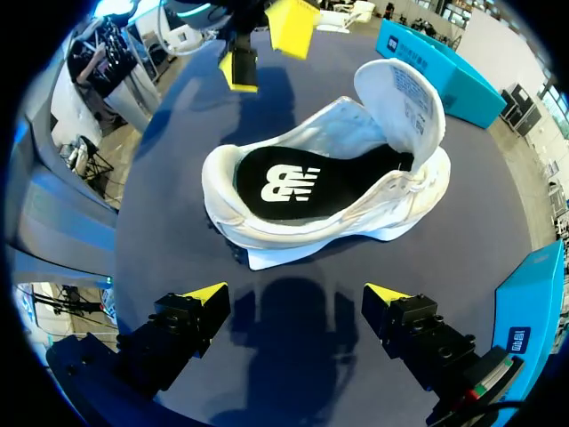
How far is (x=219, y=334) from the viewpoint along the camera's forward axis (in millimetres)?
166

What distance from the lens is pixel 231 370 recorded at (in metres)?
0.151

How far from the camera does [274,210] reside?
13.8 centimetres

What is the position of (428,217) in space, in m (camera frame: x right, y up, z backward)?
(0.181, 0.002, -0.211)

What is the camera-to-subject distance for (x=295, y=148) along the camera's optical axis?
14.7 centimetres

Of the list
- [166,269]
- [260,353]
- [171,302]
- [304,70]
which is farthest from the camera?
[304,70]

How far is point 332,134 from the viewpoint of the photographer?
0.473 ft

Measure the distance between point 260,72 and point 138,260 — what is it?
0.431 meters

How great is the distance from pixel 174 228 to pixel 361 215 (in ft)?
0.717

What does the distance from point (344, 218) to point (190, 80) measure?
518mm

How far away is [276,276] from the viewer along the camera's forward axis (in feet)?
0.622

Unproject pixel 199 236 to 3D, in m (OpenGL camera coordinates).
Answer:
(-0.116, -0.021, -0.202)

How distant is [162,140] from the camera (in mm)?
256

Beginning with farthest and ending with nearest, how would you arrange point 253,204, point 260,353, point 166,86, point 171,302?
point 166,86 → point 260,353 → point 253,204 → point 171,302

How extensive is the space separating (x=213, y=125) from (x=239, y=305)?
270mm

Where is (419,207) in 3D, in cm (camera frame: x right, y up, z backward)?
(11.9, 1.1, -15.5)

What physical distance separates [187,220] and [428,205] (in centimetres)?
28.1

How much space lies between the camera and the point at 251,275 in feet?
0.622

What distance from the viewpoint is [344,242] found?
20.1 cm

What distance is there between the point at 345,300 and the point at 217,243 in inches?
6.11

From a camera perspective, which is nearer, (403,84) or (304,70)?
(403,84)

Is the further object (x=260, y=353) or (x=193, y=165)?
(x=193, y=165)

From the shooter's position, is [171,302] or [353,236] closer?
[171,302]
